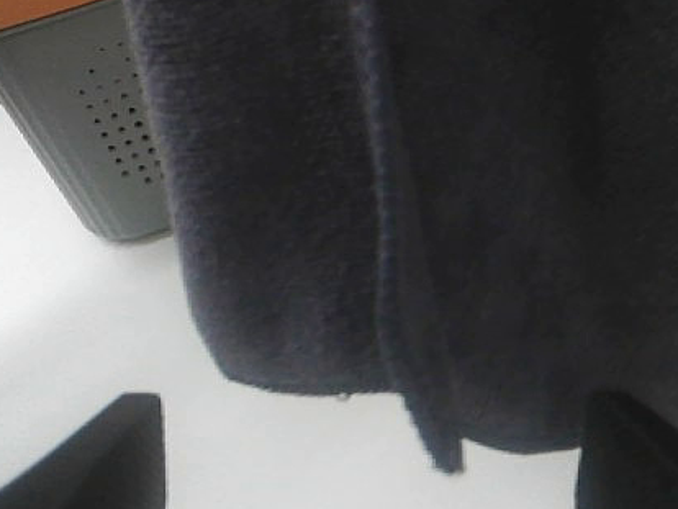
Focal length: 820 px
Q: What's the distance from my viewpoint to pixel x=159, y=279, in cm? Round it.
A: ~54 cm.
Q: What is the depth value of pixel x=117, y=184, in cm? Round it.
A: ~53 cm.
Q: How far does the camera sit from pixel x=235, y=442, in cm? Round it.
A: ~43 cm.
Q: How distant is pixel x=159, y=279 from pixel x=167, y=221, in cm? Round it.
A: ~4 cm.
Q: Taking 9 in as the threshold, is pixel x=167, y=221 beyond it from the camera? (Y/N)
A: Y.
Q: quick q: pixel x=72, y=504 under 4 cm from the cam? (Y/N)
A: N.
